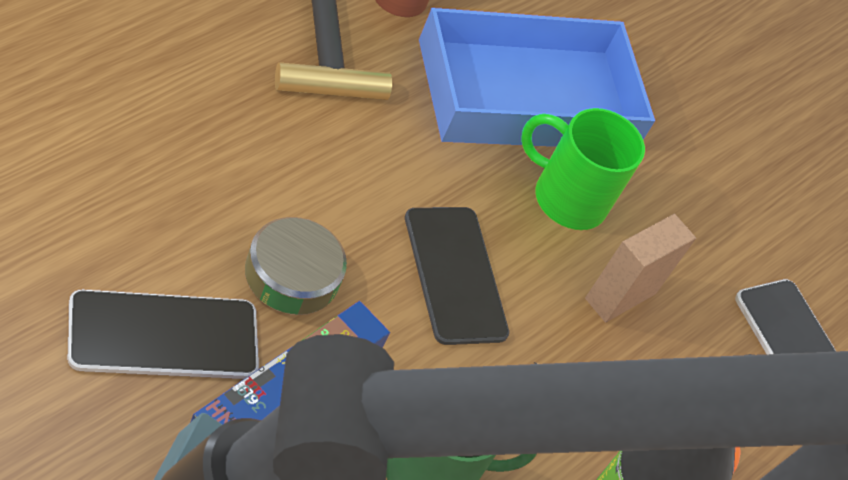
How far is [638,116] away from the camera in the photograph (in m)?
1.539

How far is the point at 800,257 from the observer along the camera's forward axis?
1.528 metres

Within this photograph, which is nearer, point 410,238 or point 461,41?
point 410,238

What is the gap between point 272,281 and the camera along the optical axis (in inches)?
50.78

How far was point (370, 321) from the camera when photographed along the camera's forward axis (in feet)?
4.035

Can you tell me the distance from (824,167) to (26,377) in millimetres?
864

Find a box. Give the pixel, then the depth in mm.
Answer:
[640, 267], 1340 mm

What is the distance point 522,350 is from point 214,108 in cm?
36.7

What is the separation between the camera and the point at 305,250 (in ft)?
4.321

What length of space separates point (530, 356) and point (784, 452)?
0.249m

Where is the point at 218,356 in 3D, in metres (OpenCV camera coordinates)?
(-0.171, 0.097, 1.263)

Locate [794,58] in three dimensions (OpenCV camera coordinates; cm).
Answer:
(41.5, -20.3, 170.3)

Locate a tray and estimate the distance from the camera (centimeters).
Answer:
[526,74], 156.4 centimeters

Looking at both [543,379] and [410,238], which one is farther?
[410,238]

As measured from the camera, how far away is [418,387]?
69.9 centimetres

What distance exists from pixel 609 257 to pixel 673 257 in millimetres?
94

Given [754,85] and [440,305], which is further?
[754,85]

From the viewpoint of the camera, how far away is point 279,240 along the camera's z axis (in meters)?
1.316

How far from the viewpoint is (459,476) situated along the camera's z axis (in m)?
1.195
